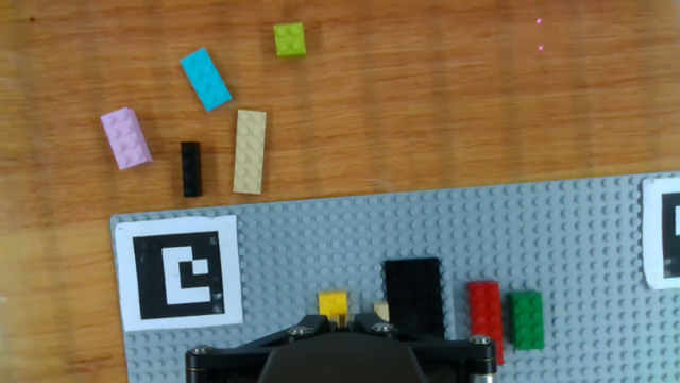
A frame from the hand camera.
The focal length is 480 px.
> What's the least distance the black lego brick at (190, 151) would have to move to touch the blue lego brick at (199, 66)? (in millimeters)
20
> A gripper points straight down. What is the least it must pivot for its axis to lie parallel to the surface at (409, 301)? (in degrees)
88
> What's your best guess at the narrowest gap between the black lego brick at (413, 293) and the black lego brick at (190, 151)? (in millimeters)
115
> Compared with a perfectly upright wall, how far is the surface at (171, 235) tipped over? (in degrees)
90
